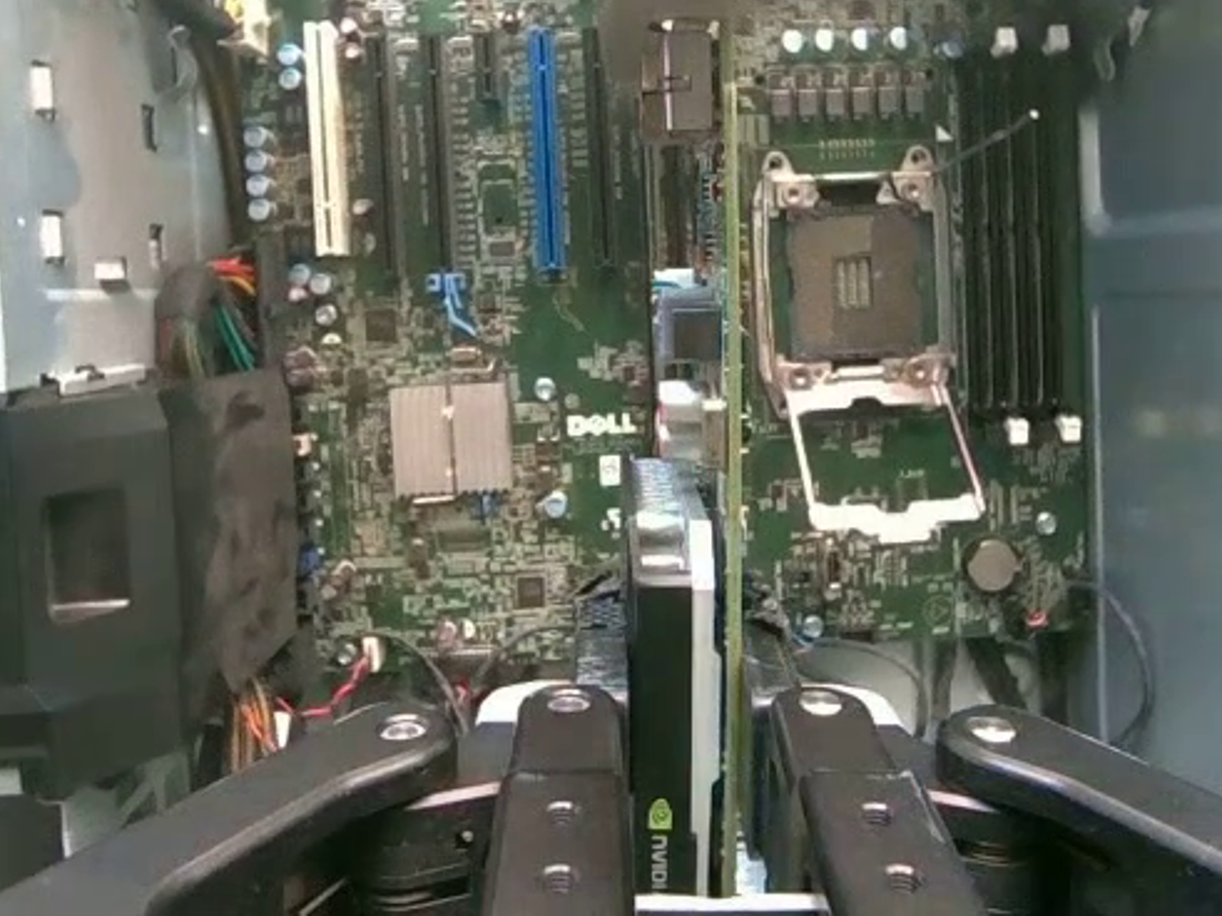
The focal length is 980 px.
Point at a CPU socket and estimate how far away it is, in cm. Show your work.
Position in the image: (849, 245)
Edges: (840, 175), (883, 541)
Apparent size = sqrt((883 - 840)^2 + (541 - 175)^2) = 369 px
True size ≈ 14.0 cm
Distance = focal length * true size / apparent size = 980 * 14.0 / 369 = 37.2 cm
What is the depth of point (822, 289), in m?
0.379
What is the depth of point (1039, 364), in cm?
38.2
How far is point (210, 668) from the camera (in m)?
0.282
